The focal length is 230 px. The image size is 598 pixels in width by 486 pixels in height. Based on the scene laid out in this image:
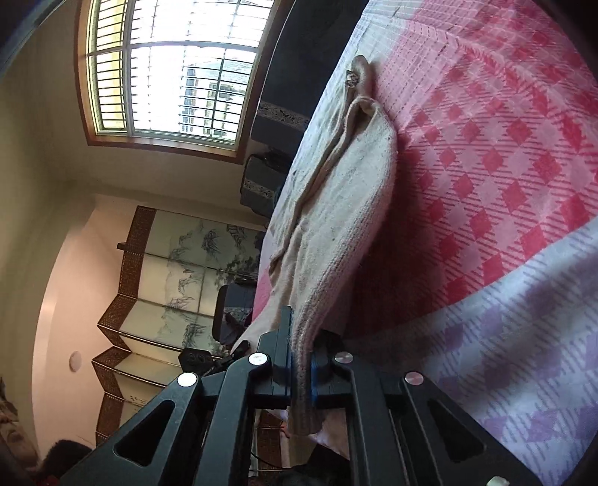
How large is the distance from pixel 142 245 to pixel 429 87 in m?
2.632

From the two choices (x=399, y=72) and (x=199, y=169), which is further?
(x=199, y=169)

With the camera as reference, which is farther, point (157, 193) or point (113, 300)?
point (157, 193)

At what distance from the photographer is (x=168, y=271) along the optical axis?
2125 millimetres

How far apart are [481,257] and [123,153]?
2.638 metres

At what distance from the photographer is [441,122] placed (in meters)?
0.121

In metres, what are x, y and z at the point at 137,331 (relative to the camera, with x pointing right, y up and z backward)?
(-1.508, -0.730, -1.691)

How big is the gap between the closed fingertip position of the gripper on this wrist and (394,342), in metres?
0.069

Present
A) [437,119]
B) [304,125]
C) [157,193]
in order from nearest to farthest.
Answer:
[437,119] → [304,125] → [157,193]

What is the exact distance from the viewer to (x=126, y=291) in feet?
6.366

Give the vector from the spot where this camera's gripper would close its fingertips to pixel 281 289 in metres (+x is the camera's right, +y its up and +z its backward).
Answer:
(-0.024, -0.014, -0.196)

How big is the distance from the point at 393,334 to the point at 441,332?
0.043 metres

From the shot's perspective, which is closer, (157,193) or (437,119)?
(437,119)

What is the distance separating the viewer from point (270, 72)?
1050mm

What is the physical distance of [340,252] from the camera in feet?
0.347

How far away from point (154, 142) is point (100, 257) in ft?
4.675

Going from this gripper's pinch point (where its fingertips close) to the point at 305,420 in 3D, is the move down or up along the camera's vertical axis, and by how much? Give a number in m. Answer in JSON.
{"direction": "down", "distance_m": 0.041}

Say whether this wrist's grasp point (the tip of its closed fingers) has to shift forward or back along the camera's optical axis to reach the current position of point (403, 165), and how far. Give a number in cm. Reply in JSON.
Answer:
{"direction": "forward", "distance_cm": 3.3}

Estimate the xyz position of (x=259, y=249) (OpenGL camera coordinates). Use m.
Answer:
(-0.405, 0.049, -2.437)

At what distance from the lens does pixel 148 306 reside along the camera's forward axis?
6.503 feet

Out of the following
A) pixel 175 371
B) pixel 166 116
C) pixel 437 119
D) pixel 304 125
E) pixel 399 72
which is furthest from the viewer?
pixel 175 371

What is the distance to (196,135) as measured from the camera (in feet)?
6.041

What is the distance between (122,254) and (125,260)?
87mm

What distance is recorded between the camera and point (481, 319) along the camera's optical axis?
0.261 ft

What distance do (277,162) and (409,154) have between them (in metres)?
1.698

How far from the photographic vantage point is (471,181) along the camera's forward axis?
9.6 centimetres

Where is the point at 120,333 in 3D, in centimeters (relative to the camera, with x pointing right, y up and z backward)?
(-164.5, -73.9, -157.4)
